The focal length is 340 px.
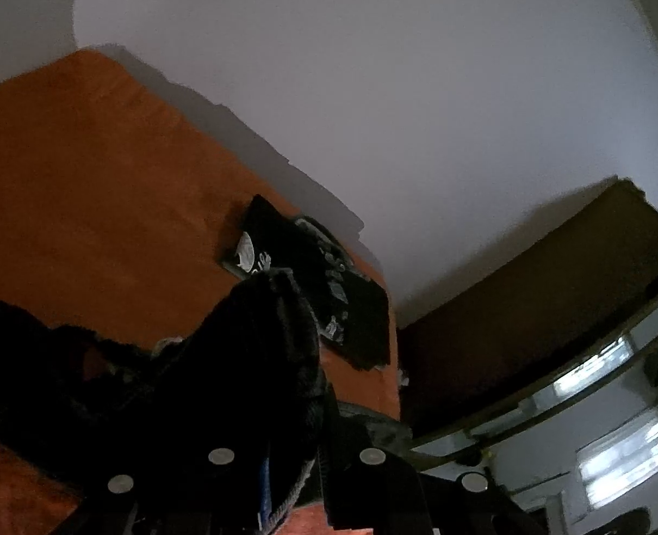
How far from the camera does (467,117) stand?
1066 millimetres

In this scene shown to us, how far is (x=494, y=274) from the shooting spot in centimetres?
146.7

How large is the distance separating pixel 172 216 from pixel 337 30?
0.81m

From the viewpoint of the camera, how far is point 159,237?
62.2 centimetres

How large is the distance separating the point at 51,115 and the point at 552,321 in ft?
5.74

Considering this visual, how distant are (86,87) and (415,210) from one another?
4.127 feet

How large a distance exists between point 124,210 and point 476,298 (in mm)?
1446

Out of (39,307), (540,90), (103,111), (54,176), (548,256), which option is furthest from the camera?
(548,256)

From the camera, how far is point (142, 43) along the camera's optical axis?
2.974 ft

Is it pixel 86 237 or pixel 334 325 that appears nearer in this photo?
pixel 86 237

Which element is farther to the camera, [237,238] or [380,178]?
[380,178]

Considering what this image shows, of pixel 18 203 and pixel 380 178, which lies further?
pixel 380 178

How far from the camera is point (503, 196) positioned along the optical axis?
1246 millimetres

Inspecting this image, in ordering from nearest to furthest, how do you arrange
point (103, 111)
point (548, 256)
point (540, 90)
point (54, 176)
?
point (54, 176) → point (103, 111) → point (540, 90) → point (548, 256)

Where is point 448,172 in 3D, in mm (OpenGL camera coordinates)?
(470, 374, -1215)

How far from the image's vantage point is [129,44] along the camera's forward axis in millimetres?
899

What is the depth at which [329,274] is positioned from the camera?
3.088 feet

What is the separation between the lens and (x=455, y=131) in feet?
3.63

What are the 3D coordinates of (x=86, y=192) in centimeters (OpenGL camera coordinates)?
(-47.5, 16.5, -52.8)

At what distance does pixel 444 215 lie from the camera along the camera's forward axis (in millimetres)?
1336

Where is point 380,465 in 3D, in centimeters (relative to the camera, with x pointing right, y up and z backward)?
(1.4, -4.9, -7.3)

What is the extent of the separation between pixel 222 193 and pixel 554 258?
135.0cm

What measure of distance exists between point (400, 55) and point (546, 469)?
3.12 meters
